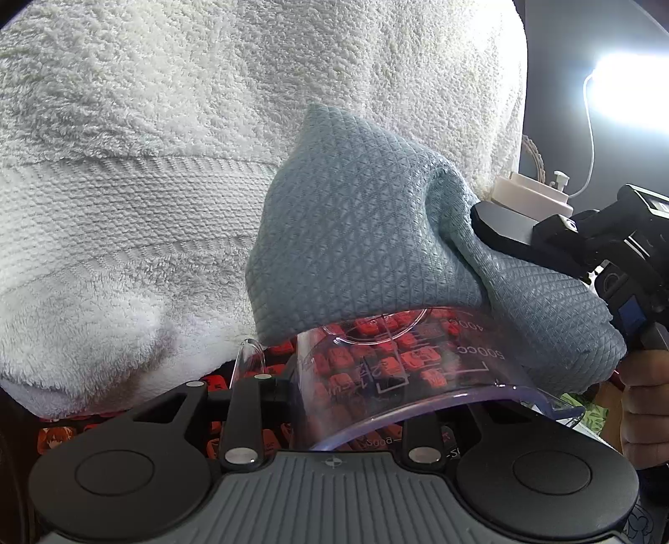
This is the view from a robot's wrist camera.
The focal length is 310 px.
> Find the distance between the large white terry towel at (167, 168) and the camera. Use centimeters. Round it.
12 cm
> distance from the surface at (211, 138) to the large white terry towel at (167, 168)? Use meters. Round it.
0.03 m
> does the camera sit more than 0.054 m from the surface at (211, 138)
Yes
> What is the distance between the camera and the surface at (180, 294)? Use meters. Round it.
0.13 m
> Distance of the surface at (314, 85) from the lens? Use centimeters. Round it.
15 cm
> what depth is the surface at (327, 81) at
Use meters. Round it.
0.15 m
